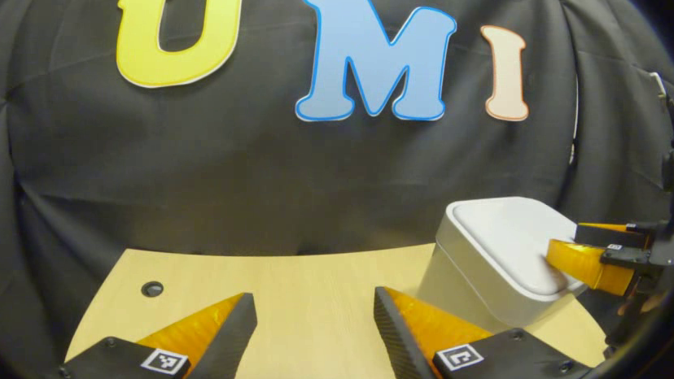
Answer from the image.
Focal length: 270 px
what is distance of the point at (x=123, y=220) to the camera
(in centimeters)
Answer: 51.6 cm
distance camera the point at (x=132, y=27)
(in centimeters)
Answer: 30.4 cm
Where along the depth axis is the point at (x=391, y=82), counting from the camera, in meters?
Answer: 0.493 m
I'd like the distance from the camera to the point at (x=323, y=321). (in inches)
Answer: 19.6 in
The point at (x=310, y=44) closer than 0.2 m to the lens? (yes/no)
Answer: no
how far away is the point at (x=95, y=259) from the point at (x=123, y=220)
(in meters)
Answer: 0.273 m
